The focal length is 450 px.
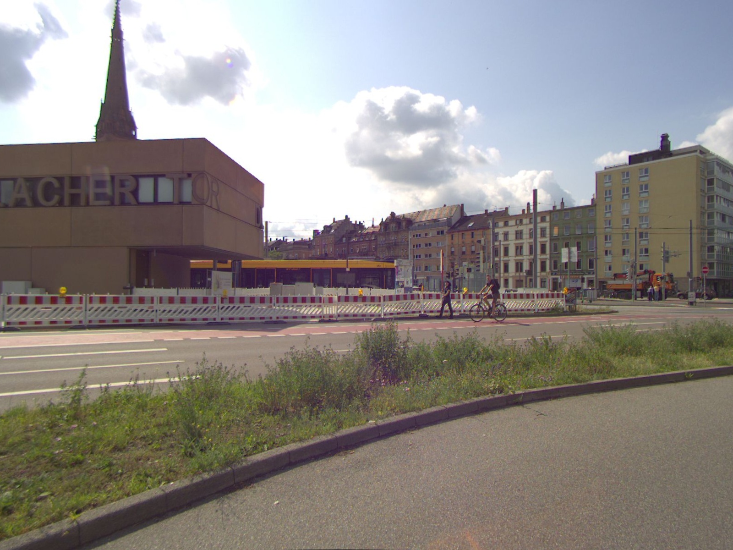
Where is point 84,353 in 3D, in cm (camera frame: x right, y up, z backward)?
(-553, -147, -854)

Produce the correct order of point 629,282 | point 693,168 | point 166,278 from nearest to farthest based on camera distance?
1. point 166,278
2. point 629,282
3. point 693,168

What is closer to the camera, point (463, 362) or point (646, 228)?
point (463, 362)

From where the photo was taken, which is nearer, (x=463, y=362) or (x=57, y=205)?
(x=463, y=362)

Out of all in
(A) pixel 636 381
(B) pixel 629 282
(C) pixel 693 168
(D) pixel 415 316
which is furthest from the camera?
(C) pixel 693 168

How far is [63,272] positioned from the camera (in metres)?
20.0

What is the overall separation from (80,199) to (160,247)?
13.0 ft

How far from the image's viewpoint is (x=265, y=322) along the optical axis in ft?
49.6

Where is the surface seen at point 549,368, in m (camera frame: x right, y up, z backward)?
(2.60, -1.28, -6.57)

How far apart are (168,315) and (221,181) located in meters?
8.68

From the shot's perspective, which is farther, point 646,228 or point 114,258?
point 646,228

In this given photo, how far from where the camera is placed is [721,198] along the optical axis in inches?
3274

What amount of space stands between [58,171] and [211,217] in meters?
7.23

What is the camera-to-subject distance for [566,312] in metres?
21.9

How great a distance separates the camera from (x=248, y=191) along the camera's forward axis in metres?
26.2

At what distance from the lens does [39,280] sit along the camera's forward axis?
20110 mm

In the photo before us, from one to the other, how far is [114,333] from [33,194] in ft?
44.8

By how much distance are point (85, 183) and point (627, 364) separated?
2211 cm

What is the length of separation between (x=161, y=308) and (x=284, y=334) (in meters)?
10.1

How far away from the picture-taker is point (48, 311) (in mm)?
16515

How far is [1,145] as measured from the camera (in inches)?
800

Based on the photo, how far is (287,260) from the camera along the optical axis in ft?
107

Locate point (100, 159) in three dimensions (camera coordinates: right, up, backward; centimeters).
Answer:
(-1221, 506, -2005)
